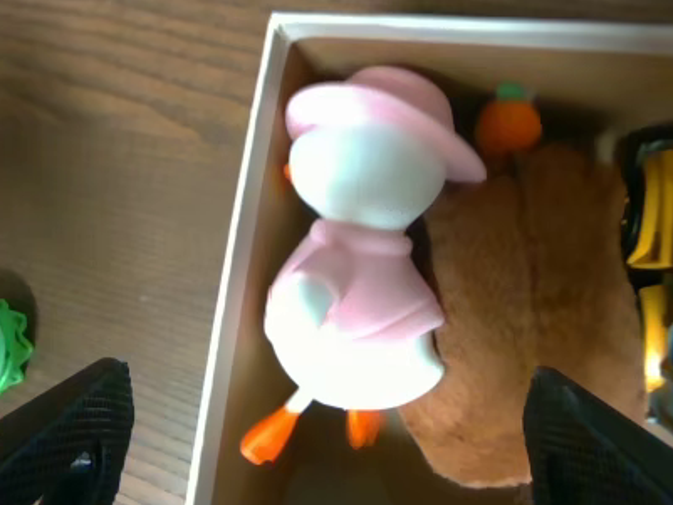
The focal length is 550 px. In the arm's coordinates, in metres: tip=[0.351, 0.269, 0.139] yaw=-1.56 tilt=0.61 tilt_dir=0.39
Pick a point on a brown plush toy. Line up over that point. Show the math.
Brown plush toy: at (536, 294)
Spot straight below the gripper: (376, 360)
Gap right in the image ≈ 0.043 m
Gap up in the image ≈ 0.019 m
Image right, in the arm's axes = (cos(yaw), sin(yaw)) = (cos(-1.56), sin(-1.56)) = (0.011, -1.000)
Image up, in the arm's axes = (-sin(yaw), cos(yaw)) = (1.000, 0.011)
Move = gap right × image right + gap up × image up = 0.043 × (0.011, -1.000) + 0.019 × (1.000, 0.011) = (0.019, -0.043) m
New position = tip + move = (0.351, 0.269) + (0.019, -0.043) = (0.370, 0.226) m
Length of the move = √(0.019² + (-0.043)²) = 0.047 m
Lined up before moving (within 0.02 m)? 0.047 ≥ 0.02, so no
